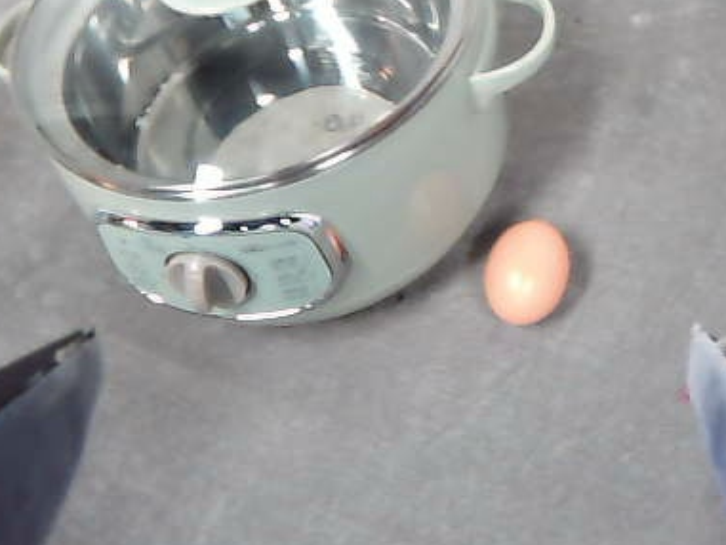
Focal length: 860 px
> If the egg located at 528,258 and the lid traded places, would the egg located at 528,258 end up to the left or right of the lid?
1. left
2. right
1.
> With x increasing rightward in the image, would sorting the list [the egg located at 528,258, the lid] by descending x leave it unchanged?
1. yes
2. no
1.
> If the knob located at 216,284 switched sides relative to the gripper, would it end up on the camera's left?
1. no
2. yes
1.
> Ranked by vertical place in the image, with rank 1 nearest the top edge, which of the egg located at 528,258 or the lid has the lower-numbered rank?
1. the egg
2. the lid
2.
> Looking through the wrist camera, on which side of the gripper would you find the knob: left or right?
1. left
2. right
1.
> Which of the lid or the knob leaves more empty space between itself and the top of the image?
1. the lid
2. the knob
2.
